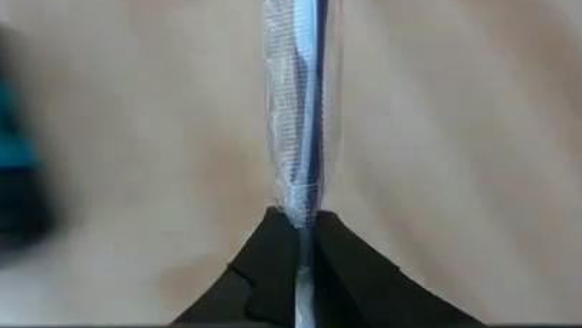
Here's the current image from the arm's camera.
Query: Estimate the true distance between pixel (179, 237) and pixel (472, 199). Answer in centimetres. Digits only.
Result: 17.4
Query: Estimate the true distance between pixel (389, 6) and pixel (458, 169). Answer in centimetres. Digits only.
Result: 10.4
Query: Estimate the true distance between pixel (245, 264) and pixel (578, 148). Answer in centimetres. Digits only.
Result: 24.9
